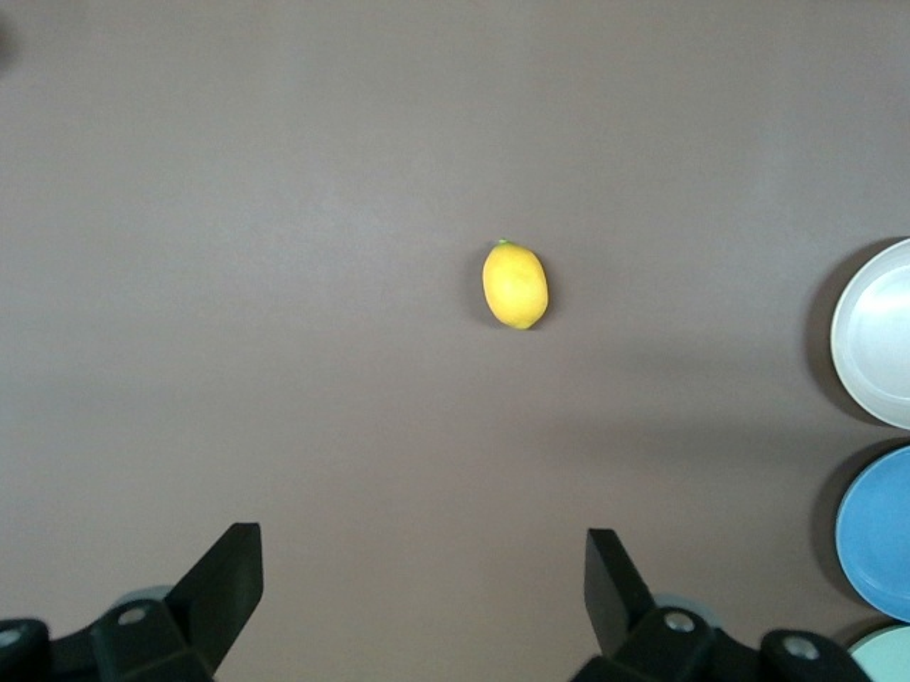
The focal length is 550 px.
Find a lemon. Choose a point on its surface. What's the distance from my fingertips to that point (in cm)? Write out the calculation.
Where the fingertips would meet: pixel (424, 555), depth: about 16.4 cm
Lemon: pixel (516, 294), depth: about 53.5 cm
Ahead = object depth - fingertip depth = 53.5 - 16.4 = 37.1 cm
Right of the fingertips: about 6.6 cm
Down from the fingertips: about -11.3 cm
Total distance = sqrt(ahead^2 + right^2 + down^2) = sqrt(37.1^2 + 6.6^2 + (-11.3)^2) = 39.3 cm
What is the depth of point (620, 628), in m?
0.117
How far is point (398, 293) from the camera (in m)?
0.603
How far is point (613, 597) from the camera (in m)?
0.122
